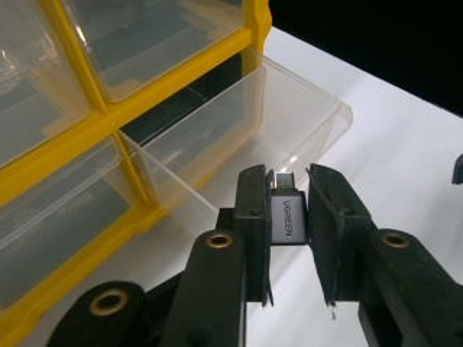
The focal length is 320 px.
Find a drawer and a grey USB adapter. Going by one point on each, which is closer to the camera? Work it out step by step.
Drawer: pixel (16, 100), depth ≈ 13.8 cm
Grey USB adapter: pixel (287, 197), depth ≈ 9.2 cm
Depths: 9.2 < 13.8
Closer to the camera: grey USB adapter
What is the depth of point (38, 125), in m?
0.149
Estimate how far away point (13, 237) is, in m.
0.154
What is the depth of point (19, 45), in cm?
13.2
